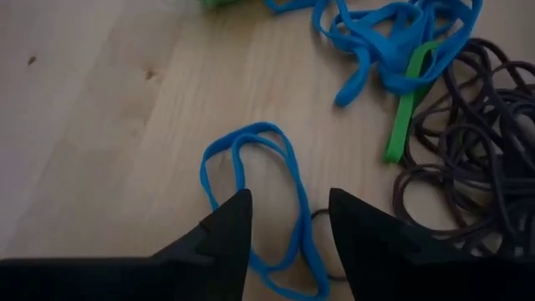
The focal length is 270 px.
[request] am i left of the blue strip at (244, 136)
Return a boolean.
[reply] false
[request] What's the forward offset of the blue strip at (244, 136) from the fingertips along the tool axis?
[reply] Looks like 3.1 centimetres.
